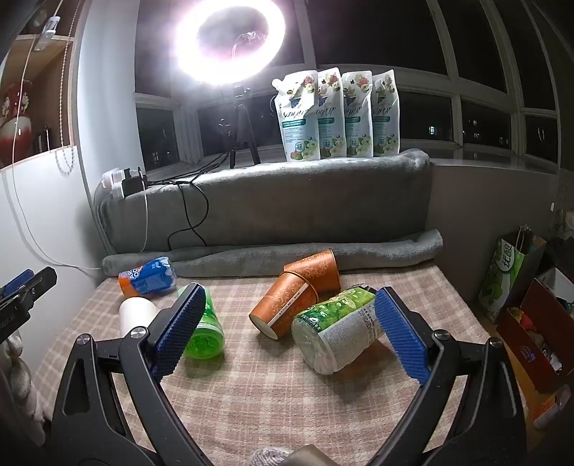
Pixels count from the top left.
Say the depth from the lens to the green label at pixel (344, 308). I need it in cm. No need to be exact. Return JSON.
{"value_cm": 22}

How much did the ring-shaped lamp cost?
Can't tell from the photo

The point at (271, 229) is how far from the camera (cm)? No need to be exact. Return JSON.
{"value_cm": 45}

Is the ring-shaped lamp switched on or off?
Switched on

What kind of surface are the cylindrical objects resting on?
A finely patterned, pinkish-beige cloth surface

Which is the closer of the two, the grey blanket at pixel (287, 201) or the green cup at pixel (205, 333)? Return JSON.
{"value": "green cup"}

